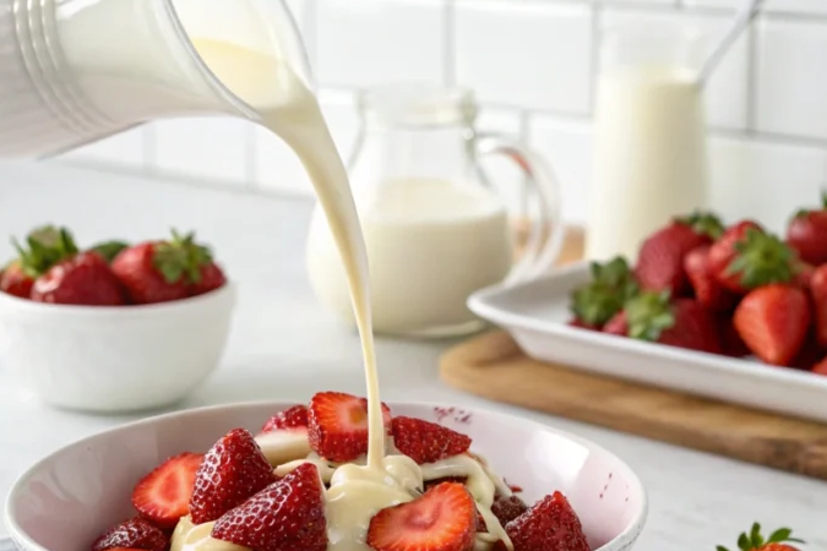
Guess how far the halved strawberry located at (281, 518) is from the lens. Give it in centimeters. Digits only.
72.6
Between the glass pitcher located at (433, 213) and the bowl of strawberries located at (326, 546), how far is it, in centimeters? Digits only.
42.1
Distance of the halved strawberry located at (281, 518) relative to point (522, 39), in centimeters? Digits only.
67.2
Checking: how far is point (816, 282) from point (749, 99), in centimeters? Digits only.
26.5
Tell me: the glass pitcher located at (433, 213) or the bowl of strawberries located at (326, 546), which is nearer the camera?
bowl of strawberries
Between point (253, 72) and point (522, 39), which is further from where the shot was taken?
point (522, 39)
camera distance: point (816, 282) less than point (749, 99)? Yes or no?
Yes.
